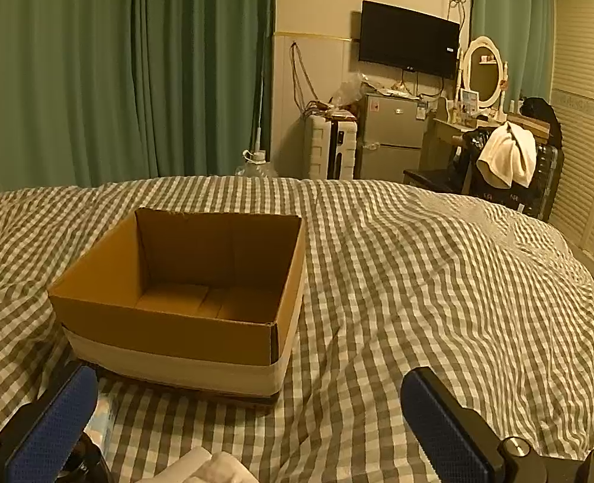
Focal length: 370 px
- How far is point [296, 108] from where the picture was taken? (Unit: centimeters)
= 226
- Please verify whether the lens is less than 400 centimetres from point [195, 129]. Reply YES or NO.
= YES
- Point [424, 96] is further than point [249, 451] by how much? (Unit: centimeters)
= 194
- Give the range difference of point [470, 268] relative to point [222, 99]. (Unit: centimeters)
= -149
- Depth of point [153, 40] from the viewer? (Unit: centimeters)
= 151
